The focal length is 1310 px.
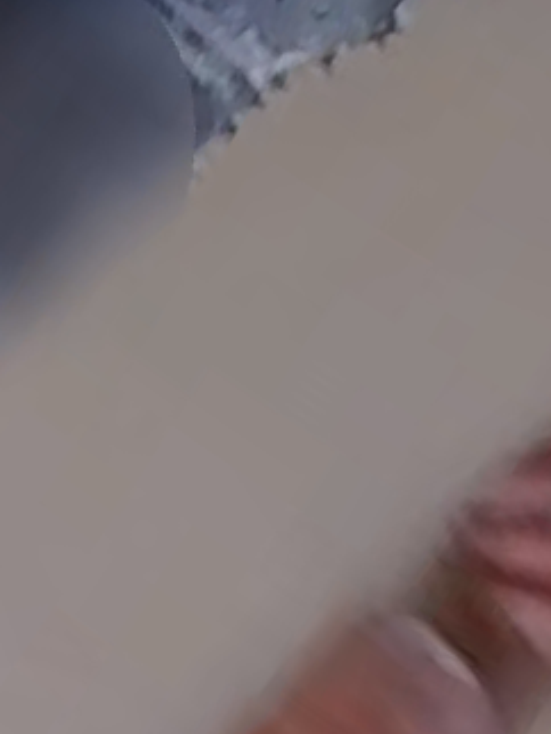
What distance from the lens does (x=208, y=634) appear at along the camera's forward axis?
1.971 feet

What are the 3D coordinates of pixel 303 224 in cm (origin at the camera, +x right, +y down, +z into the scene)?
(1.4, -7.0, 64.4)

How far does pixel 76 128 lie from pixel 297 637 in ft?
0.986

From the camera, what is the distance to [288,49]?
2.285 feet

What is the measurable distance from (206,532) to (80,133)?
0.791 ft

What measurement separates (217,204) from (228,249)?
2.3 centimetres

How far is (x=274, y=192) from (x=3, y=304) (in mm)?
149

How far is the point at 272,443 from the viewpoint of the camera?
0.633 metres

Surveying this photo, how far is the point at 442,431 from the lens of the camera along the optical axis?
638 millimetres

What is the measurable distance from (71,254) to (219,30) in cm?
14.9

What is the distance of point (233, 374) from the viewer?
636 millimetres

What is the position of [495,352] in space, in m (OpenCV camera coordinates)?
(0.104, -0.008, 0.647)

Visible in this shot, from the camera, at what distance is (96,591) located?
1.954 ft

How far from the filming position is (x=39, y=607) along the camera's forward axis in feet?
1.919

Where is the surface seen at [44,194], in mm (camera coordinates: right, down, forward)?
(-124, -92, 696)

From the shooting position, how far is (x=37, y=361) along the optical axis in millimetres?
619

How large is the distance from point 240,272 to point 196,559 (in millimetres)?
137

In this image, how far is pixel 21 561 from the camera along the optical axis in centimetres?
59.1
